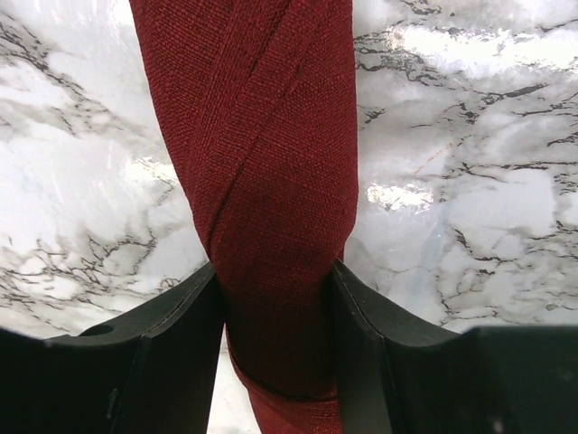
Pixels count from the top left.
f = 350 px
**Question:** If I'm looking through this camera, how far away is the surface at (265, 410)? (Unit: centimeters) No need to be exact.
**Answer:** I'd estimate 15 cm.

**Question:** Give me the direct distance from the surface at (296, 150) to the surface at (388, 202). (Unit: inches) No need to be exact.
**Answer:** Best guess: 2 in.

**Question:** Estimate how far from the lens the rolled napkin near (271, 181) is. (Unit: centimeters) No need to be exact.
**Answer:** Depth: 11 cm.

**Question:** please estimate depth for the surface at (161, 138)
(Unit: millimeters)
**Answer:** It's about 136 mm away.

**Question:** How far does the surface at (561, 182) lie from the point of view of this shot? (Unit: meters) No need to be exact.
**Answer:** Its depth is about 0.13 m.

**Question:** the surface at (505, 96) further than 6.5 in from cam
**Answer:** No.

